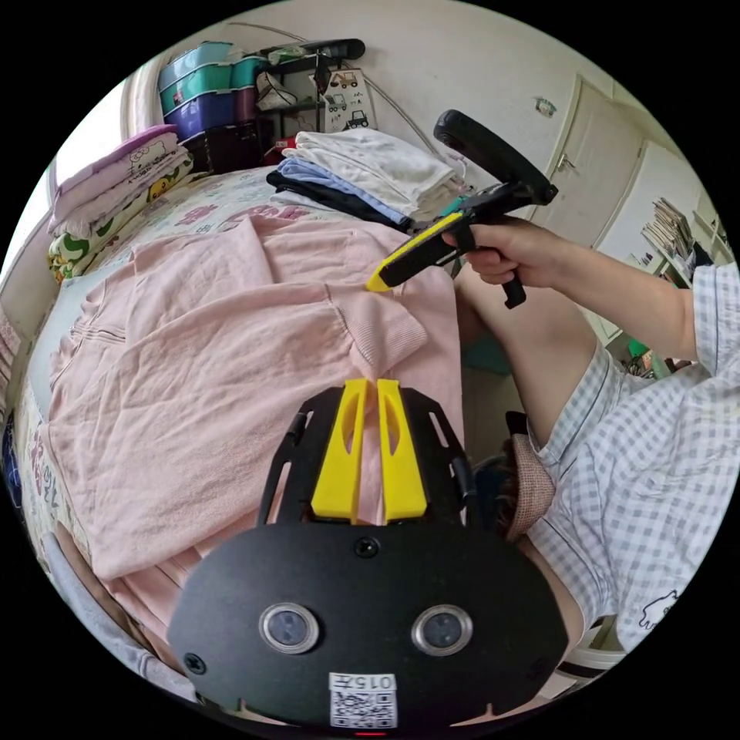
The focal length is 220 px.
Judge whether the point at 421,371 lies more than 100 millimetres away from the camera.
yep
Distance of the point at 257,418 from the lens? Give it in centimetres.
around 20.2 centimetres
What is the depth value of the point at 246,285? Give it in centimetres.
around 28.2 centimetres
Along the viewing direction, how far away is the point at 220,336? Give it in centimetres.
around 24.0 centimetres
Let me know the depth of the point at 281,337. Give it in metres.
around 0.242 metres
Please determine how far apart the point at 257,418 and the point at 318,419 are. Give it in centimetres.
around 14.5 centimetres
